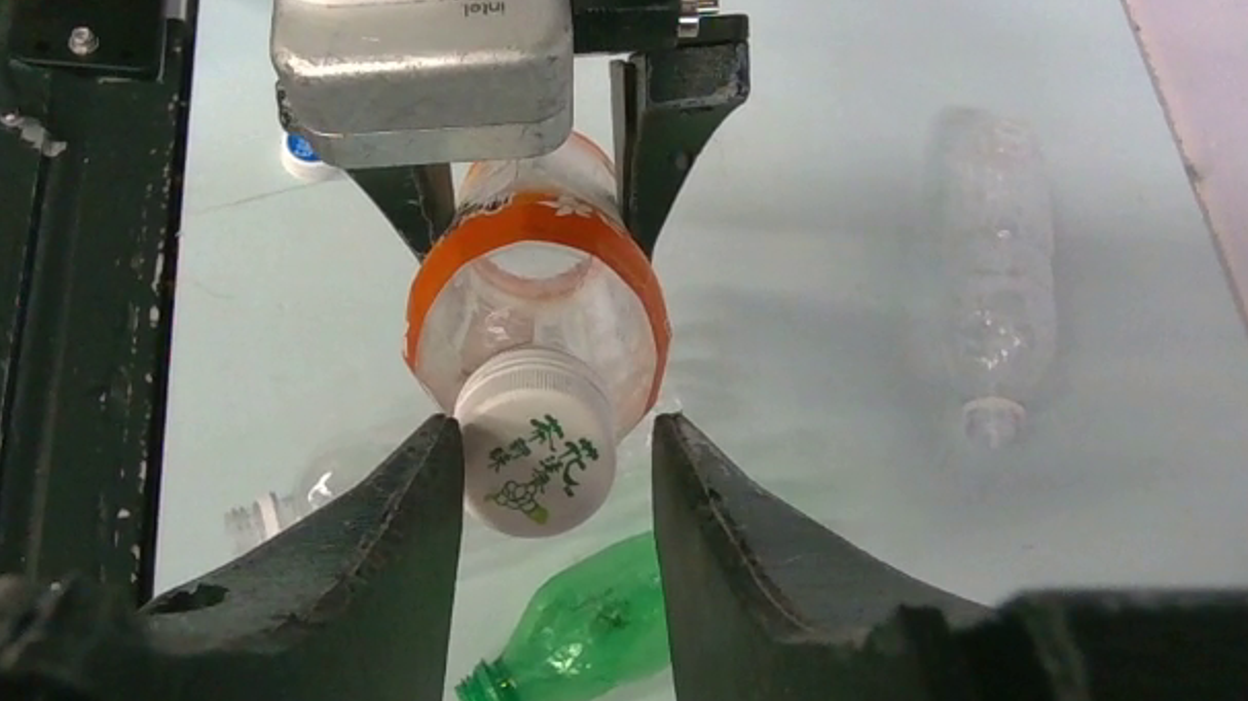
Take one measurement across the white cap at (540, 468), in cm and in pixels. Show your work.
True size: about 3.2 cm
Endpoints: (526, 347), (548, 535)
Apparent size = sqrt((548 - 526)^2 + (535 - 347)^2) = 189 px
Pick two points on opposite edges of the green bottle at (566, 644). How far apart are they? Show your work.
True size: about 5.3 cm
Endpoints: (541, 585), (590, 699)
Apparent size = sqrt((590 - 541)^2 + (699 - 585)^2) = 124 px
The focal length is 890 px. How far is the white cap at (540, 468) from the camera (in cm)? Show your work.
Depth = focal length * true size / apparent size = 890 * 3.2 / 189 = 15.1 cm
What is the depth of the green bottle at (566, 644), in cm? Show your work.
Depth = focal length * true size / apparent size = 890 * 5.3 / 124 = 38.0 cm
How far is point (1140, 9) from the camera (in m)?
0.729
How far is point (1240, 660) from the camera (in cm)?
3.2
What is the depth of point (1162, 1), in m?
0.711
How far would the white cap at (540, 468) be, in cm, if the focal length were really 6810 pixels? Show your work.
Depth = focal length * true size / apparent size = 6810 * 3.2 / 189 = 115.3 cm
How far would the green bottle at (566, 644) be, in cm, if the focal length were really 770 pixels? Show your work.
Depth = focal length * true size / apparent size = 770 * 5.3 / 124 = 32.9 cm
